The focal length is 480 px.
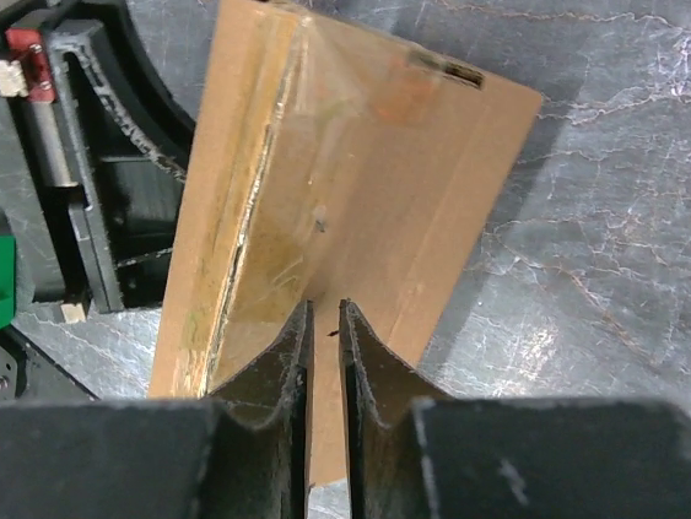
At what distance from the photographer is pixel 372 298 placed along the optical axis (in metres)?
0.169

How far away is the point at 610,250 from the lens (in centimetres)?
18.2

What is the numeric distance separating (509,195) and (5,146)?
173mm

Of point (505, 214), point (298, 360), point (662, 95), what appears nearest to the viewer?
point (298, 360)

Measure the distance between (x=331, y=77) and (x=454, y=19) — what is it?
0.303 ft

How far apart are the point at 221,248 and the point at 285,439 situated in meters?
0.079

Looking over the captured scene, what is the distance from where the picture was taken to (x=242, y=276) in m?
0.132

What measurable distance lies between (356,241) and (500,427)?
11.8cm

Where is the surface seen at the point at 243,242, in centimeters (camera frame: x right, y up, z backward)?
(-2.7, 0.5, -12.7)

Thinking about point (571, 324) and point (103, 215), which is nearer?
point (103, 215)

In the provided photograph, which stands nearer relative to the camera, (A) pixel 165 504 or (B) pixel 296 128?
(A) pixel 165 504

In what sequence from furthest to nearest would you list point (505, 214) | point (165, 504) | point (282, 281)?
point (505, 214)
point (282, 281)
point (165, 504)

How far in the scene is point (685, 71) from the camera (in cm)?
15.8

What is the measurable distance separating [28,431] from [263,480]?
2.7 cm

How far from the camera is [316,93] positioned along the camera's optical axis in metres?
0.116

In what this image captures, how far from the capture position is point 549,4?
0.169 metres

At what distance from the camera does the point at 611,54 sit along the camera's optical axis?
0.541 ft

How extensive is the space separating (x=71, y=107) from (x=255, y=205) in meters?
0.062

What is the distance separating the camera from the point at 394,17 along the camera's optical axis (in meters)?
0.192

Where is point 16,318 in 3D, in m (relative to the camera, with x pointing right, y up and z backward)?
(-0.264, -0.047, -0.375)

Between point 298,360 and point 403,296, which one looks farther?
point 403,296

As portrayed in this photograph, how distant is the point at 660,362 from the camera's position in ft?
0.609

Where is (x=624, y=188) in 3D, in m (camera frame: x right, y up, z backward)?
(0.101, 0.026, -0.175)
